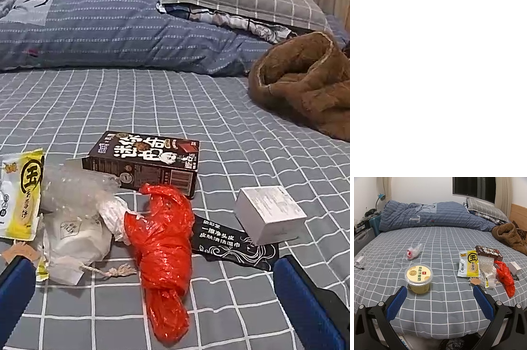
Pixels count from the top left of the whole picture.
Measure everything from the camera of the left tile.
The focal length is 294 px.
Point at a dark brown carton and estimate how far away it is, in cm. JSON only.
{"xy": [146, 160], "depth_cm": 38.5}
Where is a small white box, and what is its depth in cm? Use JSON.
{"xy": [270, 213], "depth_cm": 33.3}
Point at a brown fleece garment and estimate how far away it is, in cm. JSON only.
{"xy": [322, 96], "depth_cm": 59.3}
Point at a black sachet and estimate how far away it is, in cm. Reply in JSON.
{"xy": [227, 244], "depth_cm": 33.4}
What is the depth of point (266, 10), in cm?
86.7
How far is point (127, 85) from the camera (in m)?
0.795
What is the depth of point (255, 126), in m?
0.610
